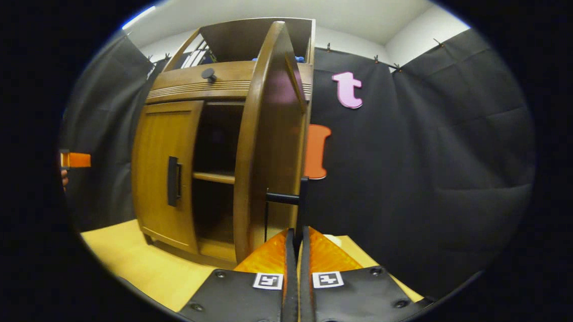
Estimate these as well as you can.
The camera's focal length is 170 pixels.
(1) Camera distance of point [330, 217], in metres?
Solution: 0.857 metres
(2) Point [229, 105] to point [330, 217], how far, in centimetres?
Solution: 81.9 centimetres
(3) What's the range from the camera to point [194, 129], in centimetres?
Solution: 38.9 centimetres
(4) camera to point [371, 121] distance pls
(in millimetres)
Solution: 864 millimetres
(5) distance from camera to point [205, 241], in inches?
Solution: 19.4 inches
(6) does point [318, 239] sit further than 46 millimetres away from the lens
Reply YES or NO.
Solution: YES
